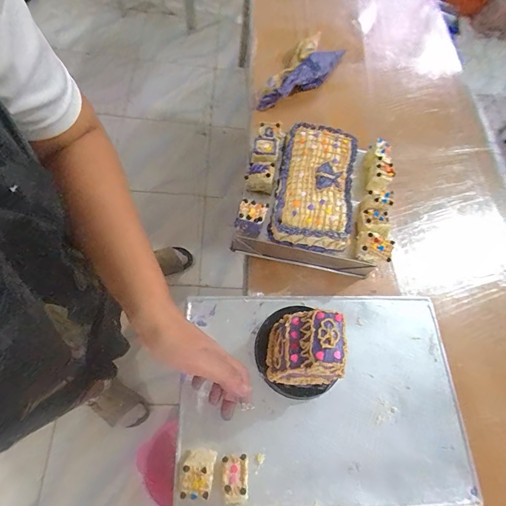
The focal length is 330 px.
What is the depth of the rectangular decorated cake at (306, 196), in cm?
47.9
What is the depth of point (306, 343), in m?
0.351
